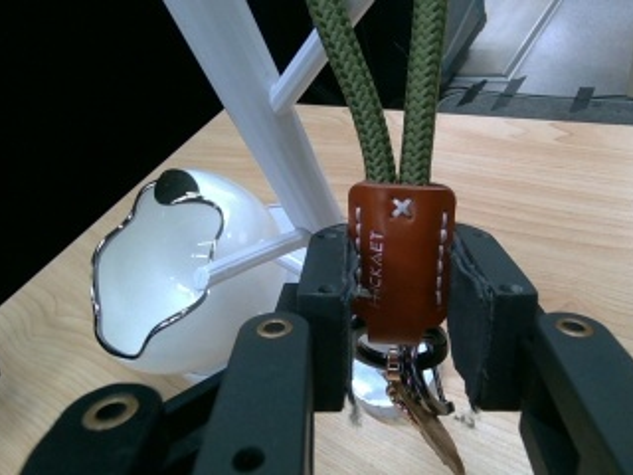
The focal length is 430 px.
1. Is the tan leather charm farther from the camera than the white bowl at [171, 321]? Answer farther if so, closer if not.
closer
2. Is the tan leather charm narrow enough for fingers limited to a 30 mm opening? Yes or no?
Yes
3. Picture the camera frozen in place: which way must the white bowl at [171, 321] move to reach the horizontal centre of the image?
right
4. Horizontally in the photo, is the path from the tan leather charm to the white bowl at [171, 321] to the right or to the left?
left
